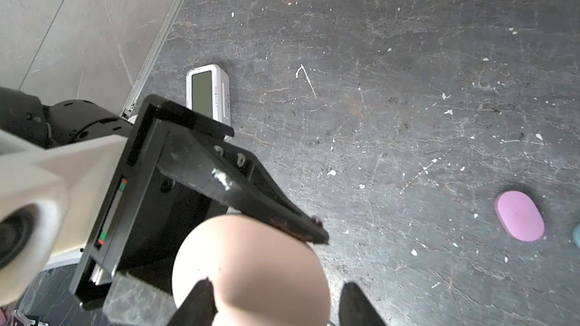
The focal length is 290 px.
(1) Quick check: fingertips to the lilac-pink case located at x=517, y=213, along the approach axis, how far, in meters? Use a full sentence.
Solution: For the fingertips to be even with the lilac-pink case located at x=517, y=213, the arm must advance 0.224 meters.
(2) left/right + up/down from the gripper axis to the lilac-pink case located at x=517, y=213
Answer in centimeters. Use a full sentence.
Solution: The gripper should go 31.2 centimeters to the right and 17.2 centimeters down.
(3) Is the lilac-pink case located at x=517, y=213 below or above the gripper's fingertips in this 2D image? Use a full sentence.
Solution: The lilac-pink case located at x=517, y=213 appears above the gripper's fingertips in the 2D image.
